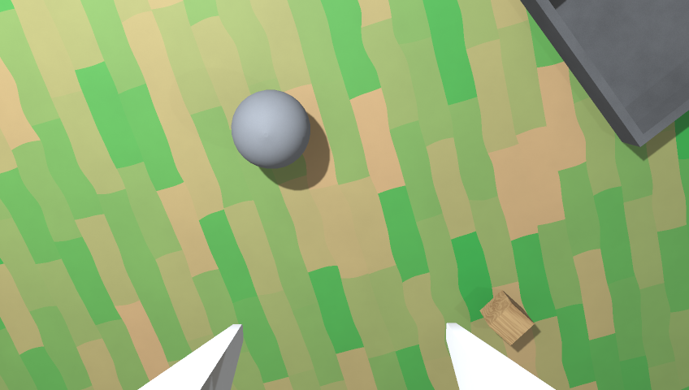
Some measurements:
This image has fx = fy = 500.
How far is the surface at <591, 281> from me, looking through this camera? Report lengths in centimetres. 50.4 cm
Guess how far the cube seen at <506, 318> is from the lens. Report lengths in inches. 18.8 in
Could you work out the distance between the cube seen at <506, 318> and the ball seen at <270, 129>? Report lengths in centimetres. 28.4 cm
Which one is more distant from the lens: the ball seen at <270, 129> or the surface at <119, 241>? the surface at <119, 241>
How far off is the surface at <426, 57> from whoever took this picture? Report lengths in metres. 0.446 m
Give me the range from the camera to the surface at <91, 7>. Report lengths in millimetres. 432 mm
